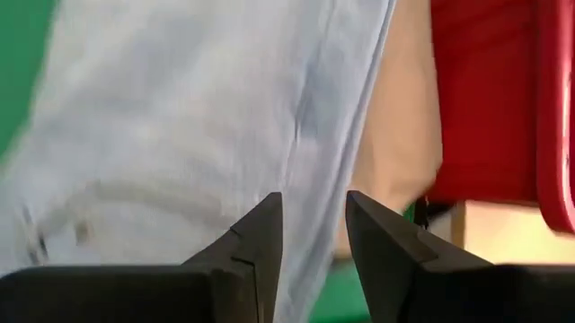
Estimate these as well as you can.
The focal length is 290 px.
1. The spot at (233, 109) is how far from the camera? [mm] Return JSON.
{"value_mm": 220}
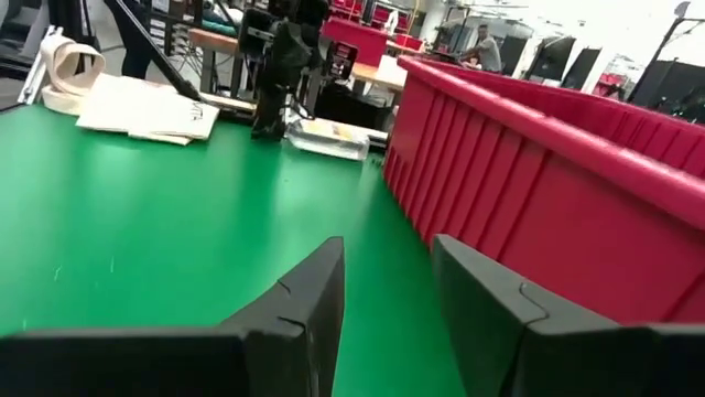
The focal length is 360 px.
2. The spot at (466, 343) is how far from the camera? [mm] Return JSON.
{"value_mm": 83}
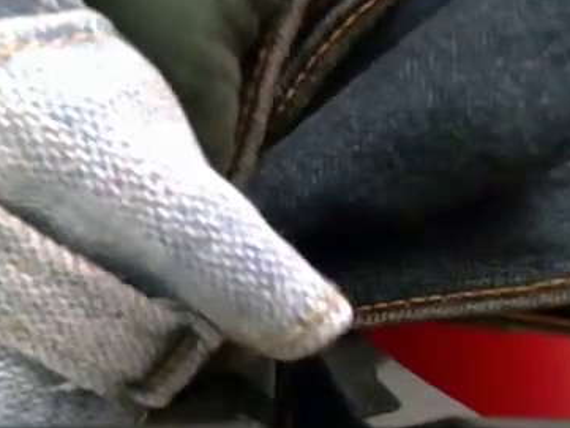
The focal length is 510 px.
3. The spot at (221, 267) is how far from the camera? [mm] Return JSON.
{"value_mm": 62}
